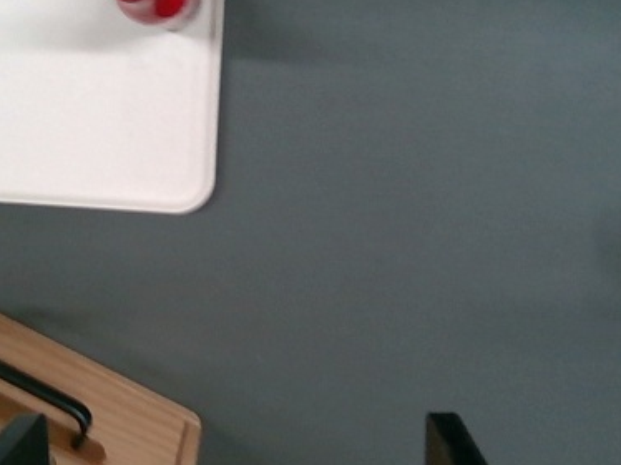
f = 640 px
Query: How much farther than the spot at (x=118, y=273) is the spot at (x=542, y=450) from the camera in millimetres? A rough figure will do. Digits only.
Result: 92
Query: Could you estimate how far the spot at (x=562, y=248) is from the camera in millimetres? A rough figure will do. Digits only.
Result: 619
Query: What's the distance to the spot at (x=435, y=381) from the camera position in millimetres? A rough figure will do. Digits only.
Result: 646
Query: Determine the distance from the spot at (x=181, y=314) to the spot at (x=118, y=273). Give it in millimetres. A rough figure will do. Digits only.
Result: 71
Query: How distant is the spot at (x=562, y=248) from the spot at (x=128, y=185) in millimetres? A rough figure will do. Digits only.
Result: 407
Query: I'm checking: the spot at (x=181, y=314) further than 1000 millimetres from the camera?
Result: No
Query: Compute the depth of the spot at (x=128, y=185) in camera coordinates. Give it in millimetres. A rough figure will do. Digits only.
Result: 563
